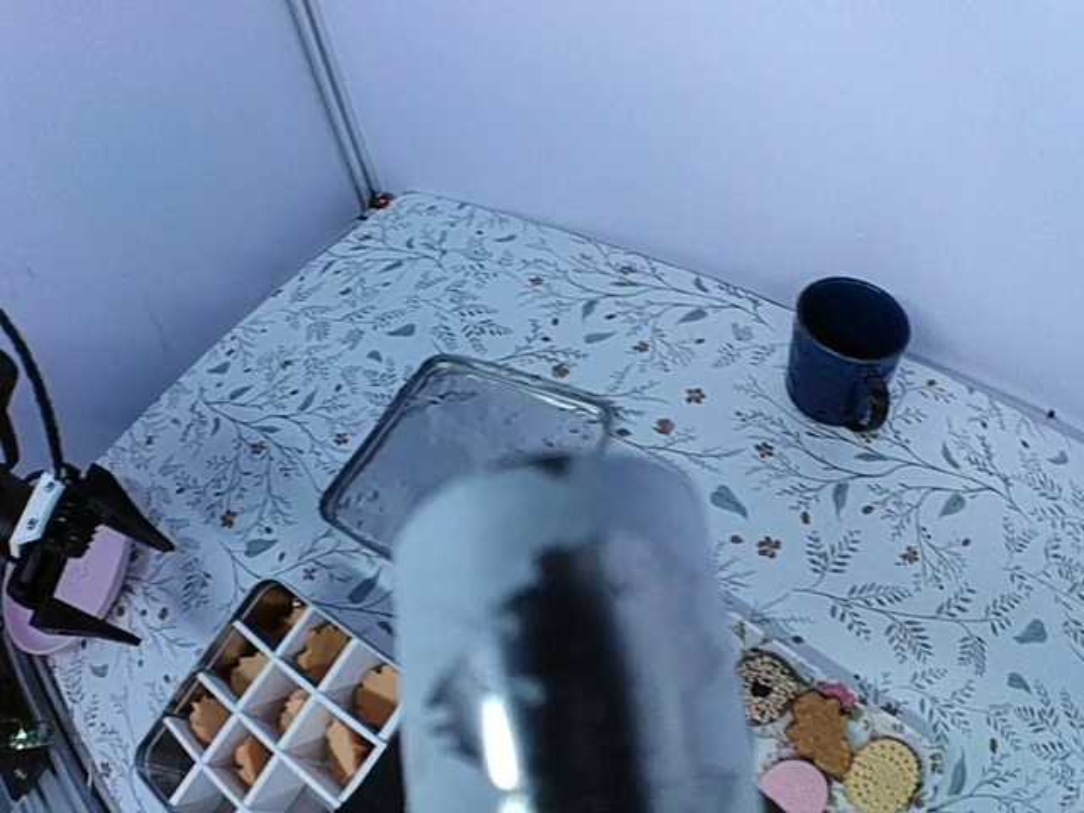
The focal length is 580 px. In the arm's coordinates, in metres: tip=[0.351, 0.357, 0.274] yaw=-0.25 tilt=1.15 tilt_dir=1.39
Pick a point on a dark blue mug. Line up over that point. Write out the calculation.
Dark blue mug: pixel (852, 331)
Spot straight below the gripper: (618, 775)
Error right in the picture ~ 0.218 m
Error up in the picture ~ 0.290 m
Picture right, in the arm's axes = (cos(yaw), sin(yaw)) = (cos(-0.25), sin(-0.25)) = (0.969, -0.247)
Picture up, in the arm's axes = (-sin(yaw), cos(yaw)) = (0.247, 0.969)
Move = error right * picture right + error up * picture up = 0.218 * (0.969, -0.247) + 0.290 * (0.247, 0.969) = (0.283, 0.227) m
Target = tip + move = (0.351, 0.357) + (0.283, 0.227) = (0.634, 0.584) m
Length of the move = sqrt(0.283**2 + 0.227**2) = 0.363 m
Lined up to begin with (within 0.02 m)? 0.363 >= 0.02, so no
